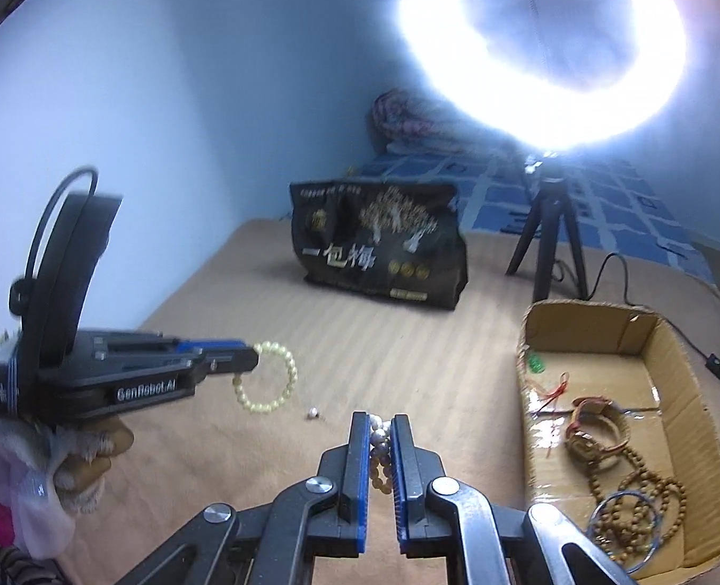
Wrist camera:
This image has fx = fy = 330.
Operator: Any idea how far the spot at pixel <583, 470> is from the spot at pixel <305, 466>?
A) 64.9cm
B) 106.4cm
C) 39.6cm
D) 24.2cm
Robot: D) 24.2cm
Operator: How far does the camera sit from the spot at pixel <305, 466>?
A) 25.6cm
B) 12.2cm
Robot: A) 25.6cm
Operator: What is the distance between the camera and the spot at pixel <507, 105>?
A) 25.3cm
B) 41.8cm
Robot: A) 25.3cm
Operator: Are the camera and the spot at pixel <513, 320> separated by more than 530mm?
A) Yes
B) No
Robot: B) No
